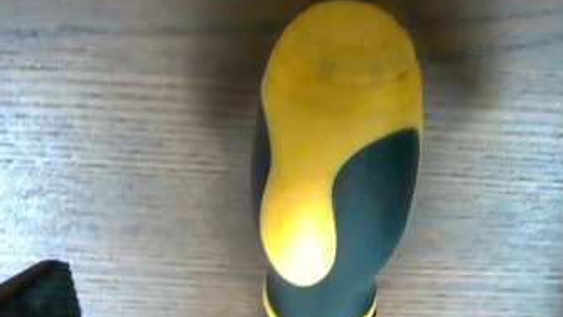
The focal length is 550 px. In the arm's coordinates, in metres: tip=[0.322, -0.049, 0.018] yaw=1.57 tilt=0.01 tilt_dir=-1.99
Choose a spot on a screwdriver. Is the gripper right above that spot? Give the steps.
Screwdriver: pixel (339, 128)
Going straight down, the gripper lands at: (334, 285)
Gap right in the image ~ 0.000 m
Gap up in the image ~ 0.032 m
Image right, in the arm's axes = (cos(yaw), sin(yaw)) = (cos(1.57), sin(1.57)) = (0.001, 1.000)
Image up, in the arm's axes = (-sin(yaw), cos(yaw)) = (-1.000, 0.001)
Move = gap right * image right + gap up * image up = 0.000 * (0.001, 1.000) + 0.032 * (-1.000, 0.001) = (-0.032, 0.000) m
New position = tip + move = (0.322, -0.049) + (-0.032, 0.000) = (0.290, -0.049) m
Length of the move = sqrt((-0.032)**2 + 0.000**2) = 0.032 m
Lined up (within 0.02 m)? 0.032 >= 0.02, so no
